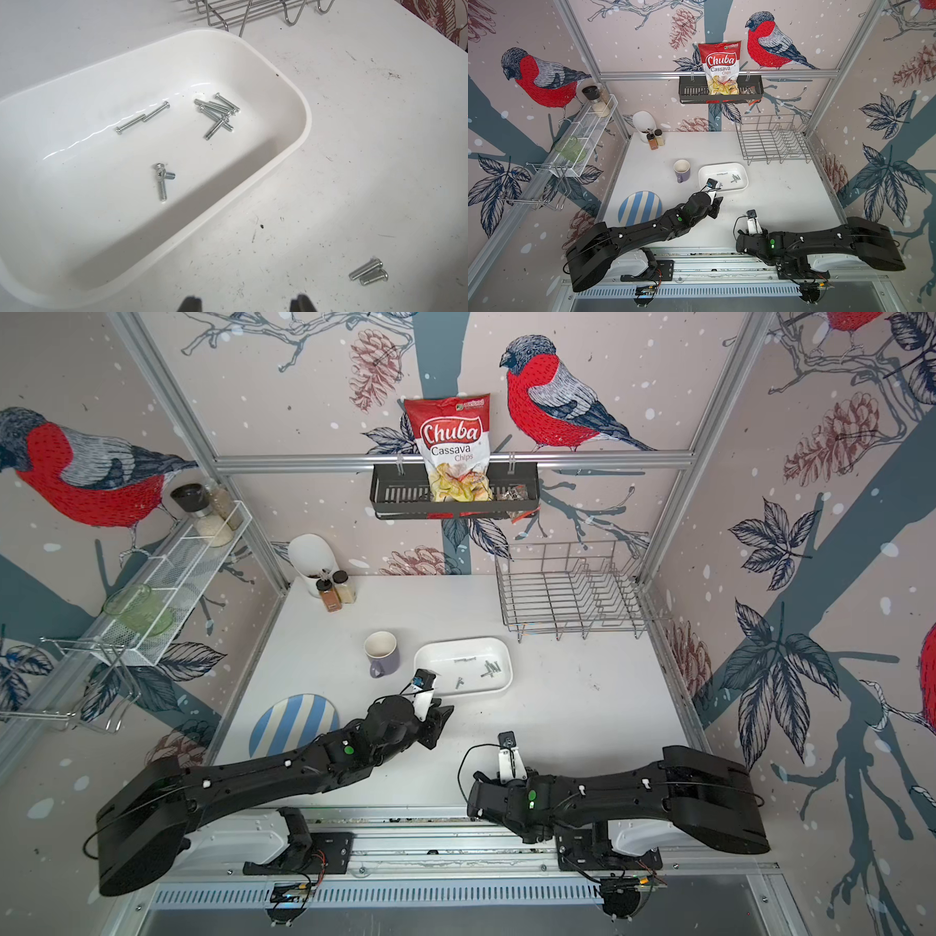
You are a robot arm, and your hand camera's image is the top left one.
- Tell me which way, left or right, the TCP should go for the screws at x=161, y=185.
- left
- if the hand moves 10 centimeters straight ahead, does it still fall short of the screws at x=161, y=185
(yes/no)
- yes
